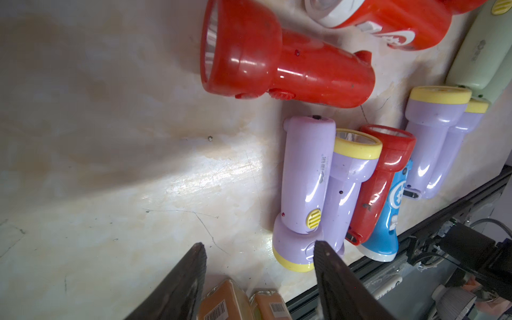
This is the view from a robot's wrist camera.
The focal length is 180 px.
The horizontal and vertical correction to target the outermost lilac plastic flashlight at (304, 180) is 3 cm to the right and 1 cm up.
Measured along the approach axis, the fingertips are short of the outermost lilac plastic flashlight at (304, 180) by 5 cm.
